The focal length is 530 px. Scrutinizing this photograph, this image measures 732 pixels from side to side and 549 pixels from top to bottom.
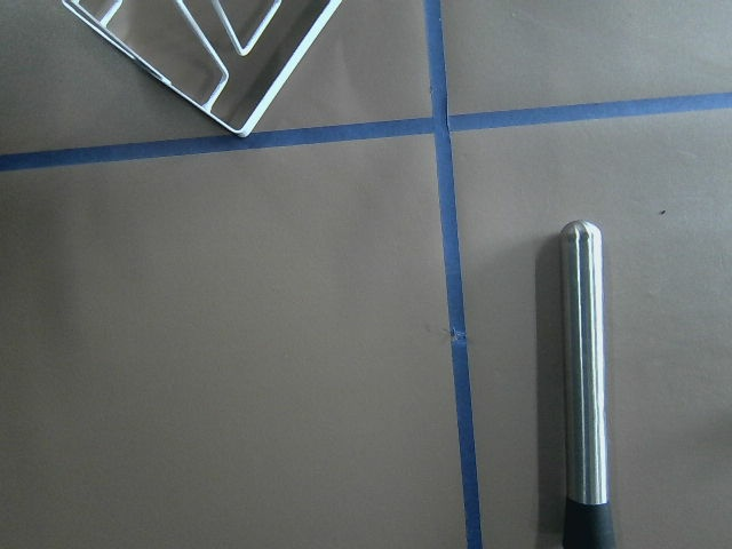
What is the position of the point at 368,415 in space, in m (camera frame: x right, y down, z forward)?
(0.001, 0.087, 0.336)

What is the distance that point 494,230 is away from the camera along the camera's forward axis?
33.3cm

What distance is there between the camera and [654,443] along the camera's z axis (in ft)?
1.13

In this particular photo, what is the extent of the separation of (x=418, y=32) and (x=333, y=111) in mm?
71

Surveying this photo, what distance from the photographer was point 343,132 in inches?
12.87

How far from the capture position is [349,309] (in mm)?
332

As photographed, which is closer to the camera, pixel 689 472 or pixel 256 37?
pixel 256 37

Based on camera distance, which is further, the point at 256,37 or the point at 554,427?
the point at 554,427

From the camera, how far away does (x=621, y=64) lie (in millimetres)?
330

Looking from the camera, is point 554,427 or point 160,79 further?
point 554,427

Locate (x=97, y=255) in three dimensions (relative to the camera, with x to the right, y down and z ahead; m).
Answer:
(-0.165, -0.013, 0.326)

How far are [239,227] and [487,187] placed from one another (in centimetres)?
15.6

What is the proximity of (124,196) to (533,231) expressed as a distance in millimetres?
254

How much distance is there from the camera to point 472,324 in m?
0.34

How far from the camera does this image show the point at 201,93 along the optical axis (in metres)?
0.32

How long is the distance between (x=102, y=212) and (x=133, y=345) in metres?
0.08

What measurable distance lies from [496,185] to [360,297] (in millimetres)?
110

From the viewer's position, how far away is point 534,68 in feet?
1.08

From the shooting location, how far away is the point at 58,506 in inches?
13.12

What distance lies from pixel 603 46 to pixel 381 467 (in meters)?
0.30

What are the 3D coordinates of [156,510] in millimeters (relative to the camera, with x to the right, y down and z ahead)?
(-133, 147, 335)
